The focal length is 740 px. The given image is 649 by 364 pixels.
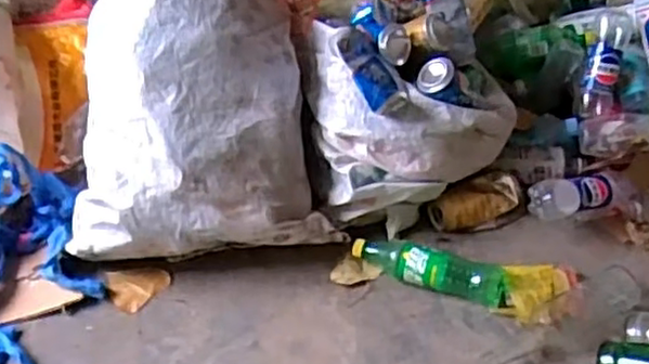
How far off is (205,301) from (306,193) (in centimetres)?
22.2

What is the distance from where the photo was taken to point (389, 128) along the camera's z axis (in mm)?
1115

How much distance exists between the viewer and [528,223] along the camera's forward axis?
117.9 centimetres

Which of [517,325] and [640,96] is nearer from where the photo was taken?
[517,325]

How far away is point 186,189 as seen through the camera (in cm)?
105.0

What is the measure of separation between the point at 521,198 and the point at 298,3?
49.8 centimetres

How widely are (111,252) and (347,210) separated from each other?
13.99 inches

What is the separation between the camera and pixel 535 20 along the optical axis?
1343 mm

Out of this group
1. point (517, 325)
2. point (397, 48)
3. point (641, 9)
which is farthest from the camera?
point (641, 9)

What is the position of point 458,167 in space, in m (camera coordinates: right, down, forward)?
(0.210, -0.023, 1.139)

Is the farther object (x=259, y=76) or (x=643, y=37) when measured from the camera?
(x=643, y=37)

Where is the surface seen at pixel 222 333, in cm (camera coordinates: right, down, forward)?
(-14.6, 21.8, 108.1)

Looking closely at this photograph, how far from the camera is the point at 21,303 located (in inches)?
44.67

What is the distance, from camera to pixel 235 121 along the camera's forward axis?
1092mm

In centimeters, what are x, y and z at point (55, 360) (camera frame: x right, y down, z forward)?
(-37.4, 24.9, 106.7)

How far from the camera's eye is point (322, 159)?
118.5 cm

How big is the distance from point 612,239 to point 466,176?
0.259 meters

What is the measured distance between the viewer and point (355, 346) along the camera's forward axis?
1042mm

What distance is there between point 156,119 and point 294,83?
0.722 feet

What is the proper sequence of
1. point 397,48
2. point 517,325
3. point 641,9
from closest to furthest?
1. point 517,325
2. point 397,48
3. point 641,9

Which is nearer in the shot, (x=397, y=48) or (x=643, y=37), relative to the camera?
(x=397, y=48)

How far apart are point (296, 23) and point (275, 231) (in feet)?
1.238

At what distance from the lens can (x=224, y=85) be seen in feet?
3.596
